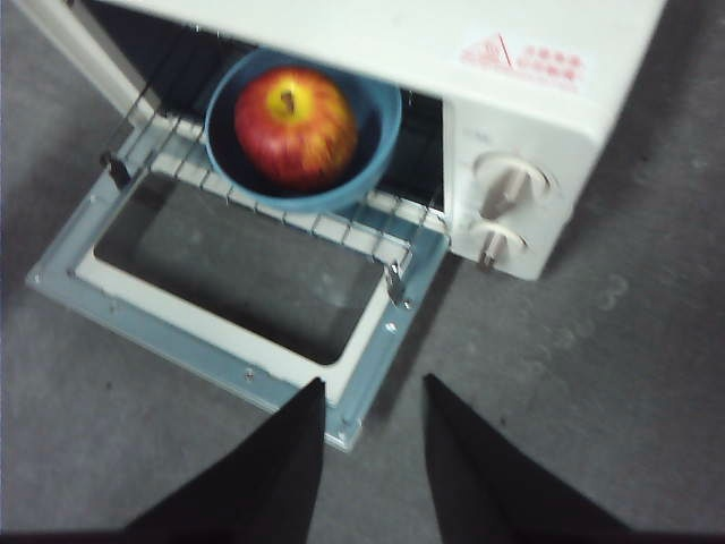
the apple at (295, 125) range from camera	29.0 cm
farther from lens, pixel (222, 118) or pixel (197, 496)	pixel (222, 118)
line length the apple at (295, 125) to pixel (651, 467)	31.1 cm
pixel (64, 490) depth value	37.7 cm
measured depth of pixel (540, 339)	37.1 cm
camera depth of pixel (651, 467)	33.2 cm
